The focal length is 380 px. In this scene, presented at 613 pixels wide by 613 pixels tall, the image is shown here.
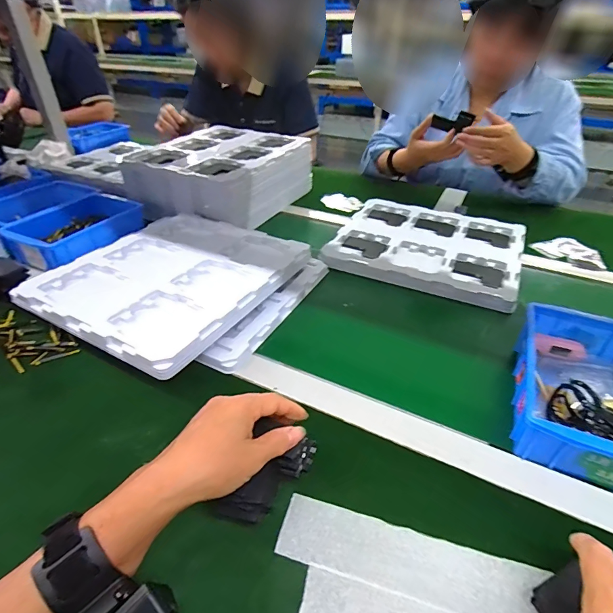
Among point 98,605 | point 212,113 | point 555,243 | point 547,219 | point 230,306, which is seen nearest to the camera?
point 98,605

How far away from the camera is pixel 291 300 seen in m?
0.566

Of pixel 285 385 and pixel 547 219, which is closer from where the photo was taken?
pixel 285 385

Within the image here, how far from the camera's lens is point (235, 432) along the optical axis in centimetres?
29.6

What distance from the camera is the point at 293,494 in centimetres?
34.2

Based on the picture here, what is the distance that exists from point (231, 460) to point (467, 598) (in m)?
0.200

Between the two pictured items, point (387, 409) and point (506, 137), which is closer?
point (387, 409)

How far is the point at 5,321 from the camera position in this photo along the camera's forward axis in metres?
0.520

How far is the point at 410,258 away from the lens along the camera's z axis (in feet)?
2.186

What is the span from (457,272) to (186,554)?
0.533 metres

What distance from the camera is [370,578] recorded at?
290 millimetres

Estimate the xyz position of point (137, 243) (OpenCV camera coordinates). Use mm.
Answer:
(-273, -101, 619)

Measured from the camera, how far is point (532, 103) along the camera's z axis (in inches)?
34.65

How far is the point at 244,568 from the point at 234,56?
123.8cm

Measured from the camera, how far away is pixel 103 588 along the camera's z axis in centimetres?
24.1

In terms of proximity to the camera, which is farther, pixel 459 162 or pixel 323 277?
pixel 459 162

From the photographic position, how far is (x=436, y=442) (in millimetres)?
400

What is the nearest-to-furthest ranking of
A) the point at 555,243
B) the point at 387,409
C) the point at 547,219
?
the point at 387,409, the point at 555,243, the point at 547,219

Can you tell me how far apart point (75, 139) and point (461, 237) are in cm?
104.7

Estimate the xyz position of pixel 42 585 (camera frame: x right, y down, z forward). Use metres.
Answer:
(-0.155, 0.163, 0.225)

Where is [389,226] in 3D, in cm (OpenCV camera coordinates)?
(16.4, -15.7, 75.9)

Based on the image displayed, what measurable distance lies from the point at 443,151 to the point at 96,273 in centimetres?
68.4

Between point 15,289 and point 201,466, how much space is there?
0.409 meters
